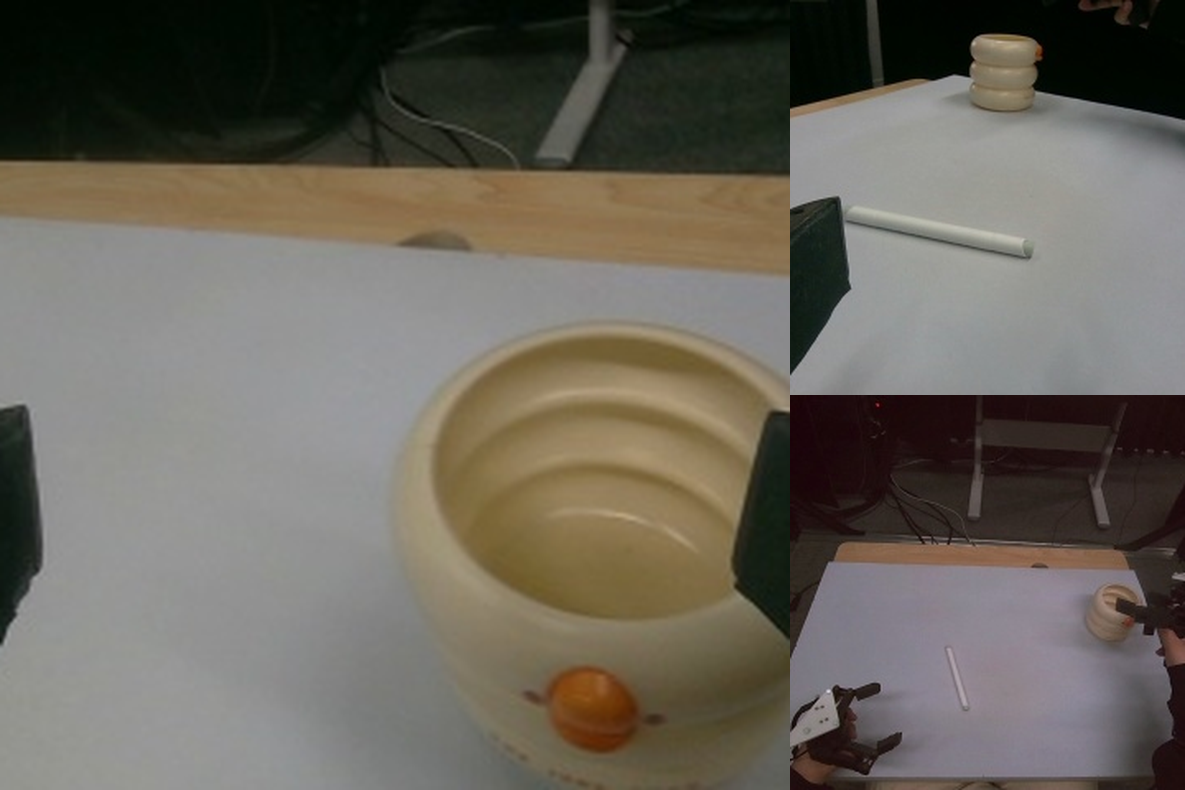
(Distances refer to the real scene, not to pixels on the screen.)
The direct distance between pixel <249, 235> and pixel <627, 153> works out to 121.0 cm.
Straight-line distance, pixel <238, 540> to pixel <178, 476>: 5.1 cm.
Pixel <627, 153> has a depth from the camera of 145.2 cm.
Pixel <347, 505> and pixel <446, 219> sit about 21.4 cm from each other.
Along the camera's viewing axis, pixel <199, 419> is 34.2 cm out.
Between pixel <238, 540> and pixel <249, 235>, the nearer to the camera turns out to be pixel <238, 540>.
